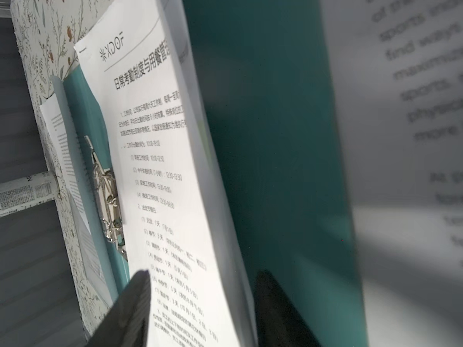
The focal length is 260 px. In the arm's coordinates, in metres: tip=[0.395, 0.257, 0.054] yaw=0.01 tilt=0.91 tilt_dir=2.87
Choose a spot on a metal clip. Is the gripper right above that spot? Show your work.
Metal clip: at (104, 178)
Spot straight below the gripper: (267, 239)
Offset right in the image ≈ -0.163 m
Offset up in the image ≈ -0.019 m (as if seen from straight overhead; perspective puts the point's pixel above the landing spot)
Image right, in the arm's axes = (cos(yaw), sin(yaw)) = (cos(0.01), sin(0.01)) = (1.000, 0.010)
Image up, in the arm's axes = (-sin(yaw), cos(yaw)) = (-0.010, 1.000)
Move = offset right × image right + offset up × image up = -0.163 × (1.000, 0.010) + (-0.019) × (-0.010, 1.000) = (-0.163, -0.021) m
Goal = tip + move = (0.395, 0.257) + (-0.163, -0.021) = (0.232, 0.236) m
Distance to move = √((-0.163)² + (-0.021)²) = 0.164 m
Lined up (within 0.02 m)? 0.164 ≥ 0.02, so no
